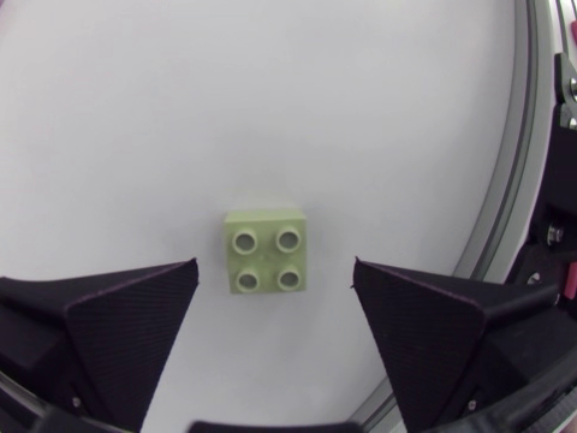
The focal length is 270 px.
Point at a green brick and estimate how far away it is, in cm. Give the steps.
Position in the image: (266, 235)
Edge pixels: (226, 251), (305, 251)
Size in the image = 305 - 226 = 79 px
Physical size ≈ 3.0 cm
Depth = focal length · physical size / size in the image = 270 · 3.0 / 79 = 10.3 cm
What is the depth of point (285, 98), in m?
0.114
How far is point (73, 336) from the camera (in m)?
0.037
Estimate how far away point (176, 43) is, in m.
0.107
